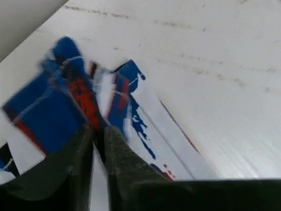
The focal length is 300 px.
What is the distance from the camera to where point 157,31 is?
9.66 inches

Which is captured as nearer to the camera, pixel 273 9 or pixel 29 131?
pixel 29 131

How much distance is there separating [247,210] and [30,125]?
17.7 centimetres

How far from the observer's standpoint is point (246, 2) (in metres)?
0.243

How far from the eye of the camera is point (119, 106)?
0.221 metres

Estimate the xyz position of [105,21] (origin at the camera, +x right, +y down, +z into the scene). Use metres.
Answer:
(-0.030, -0.070, 0.249)

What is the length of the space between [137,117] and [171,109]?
0.029 meters

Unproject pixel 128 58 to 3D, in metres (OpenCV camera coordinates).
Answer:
(-0.010, -0.039, 0.245)

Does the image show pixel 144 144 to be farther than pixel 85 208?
Yes

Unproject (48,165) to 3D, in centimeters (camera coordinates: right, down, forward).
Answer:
(-2.8, 1.8, 9.1)

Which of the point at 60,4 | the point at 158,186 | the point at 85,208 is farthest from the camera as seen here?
the point at 60,4

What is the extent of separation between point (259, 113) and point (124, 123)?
0.102 meters

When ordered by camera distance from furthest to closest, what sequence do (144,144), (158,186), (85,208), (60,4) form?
(60,4) → (144,144) → (85,208) → (158,186)

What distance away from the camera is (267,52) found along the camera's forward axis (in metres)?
0.239

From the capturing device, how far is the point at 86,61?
247 millimetres

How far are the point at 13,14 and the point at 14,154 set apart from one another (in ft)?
0.382

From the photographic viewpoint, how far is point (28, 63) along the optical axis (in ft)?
0.816

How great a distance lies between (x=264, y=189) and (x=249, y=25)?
230 mm

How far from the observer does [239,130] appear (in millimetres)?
235

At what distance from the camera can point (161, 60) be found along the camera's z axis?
0.797 ft

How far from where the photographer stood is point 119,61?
0.245m

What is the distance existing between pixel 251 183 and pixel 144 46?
0.217m

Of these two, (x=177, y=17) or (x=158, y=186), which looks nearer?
(x=158, y=186)
